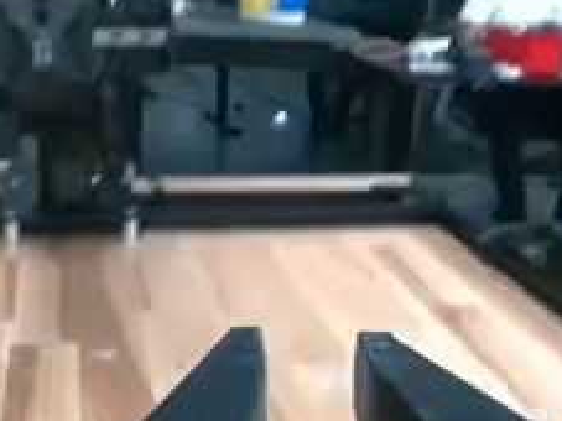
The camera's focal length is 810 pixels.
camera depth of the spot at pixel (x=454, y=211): 83.7 cm.
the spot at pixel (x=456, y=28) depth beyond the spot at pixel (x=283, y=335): 217.5 cm.
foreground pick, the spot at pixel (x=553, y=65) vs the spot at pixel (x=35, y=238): The spot at pixel (x=35, y=238).
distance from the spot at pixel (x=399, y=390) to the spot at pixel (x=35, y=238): 67.5 cm.
